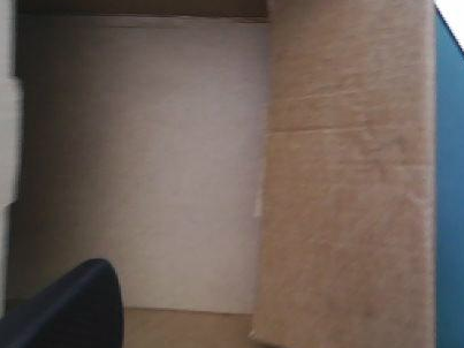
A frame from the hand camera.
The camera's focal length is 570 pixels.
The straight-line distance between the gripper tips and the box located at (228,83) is 23.9 centimeters.
